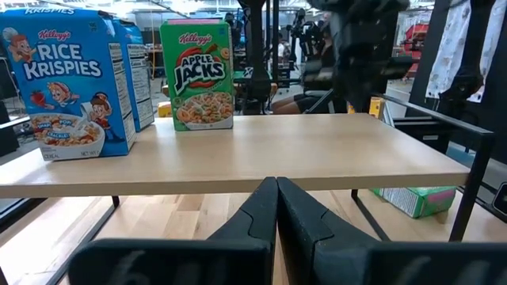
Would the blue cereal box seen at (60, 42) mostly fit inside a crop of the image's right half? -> No.
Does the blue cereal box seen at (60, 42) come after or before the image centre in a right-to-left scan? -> After.
